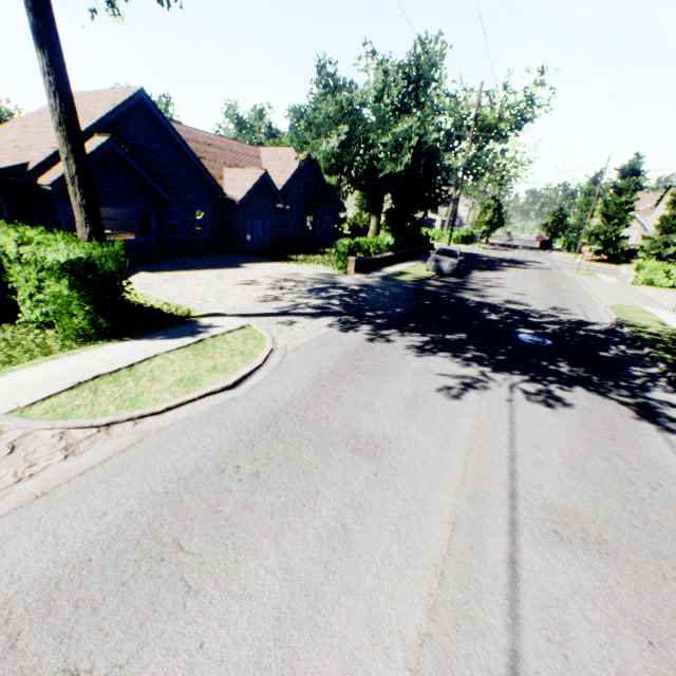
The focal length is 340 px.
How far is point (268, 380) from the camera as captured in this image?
7.02m

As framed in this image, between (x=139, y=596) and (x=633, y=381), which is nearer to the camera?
(x=139, y=596)

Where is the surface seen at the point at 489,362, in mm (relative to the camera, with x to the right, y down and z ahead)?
(4039, 662, 9008)

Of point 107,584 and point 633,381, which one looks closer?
point 107,584

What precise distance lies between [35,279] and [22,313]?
85.7 inches

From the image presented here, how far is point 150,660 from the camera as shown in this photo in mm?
2666

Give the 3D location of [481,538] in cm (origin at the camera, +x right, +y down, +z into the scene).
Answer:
(169, 236, 399)

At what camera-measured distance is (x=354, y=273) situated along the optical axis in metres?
18.8

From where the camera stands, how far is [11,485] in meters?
4.03

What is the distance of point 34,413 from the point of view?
519 cm

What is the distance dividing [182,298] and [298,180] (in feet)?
67.9

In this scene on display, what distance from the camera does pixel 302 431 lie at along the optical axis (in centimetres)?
555

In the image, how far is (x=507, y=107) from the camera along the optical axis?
1711 inches

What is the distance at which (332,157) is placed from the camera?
23.4 meters

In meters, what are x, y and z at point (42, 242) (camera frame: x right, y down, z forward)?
(-6.31, -2.04, 7.22)

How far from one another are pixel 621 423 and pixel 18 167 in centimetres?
2142

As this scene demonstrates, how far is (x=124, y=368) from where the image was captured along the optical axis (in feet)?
22.1

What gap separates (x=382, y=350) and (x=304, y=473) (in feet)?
16.4

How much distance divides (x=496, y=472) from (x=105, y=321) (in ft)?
28.0

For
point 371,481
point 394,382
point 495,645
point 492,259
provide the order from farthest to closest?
1. point 492,259
2. point 394,382
3. point 371,481
4. point 495,645

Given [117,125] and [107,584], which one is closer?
[107,584]

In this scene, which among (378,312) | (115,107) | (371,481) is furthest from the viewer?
(115,107)

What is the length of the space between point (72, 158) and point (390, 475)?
9.38 meters
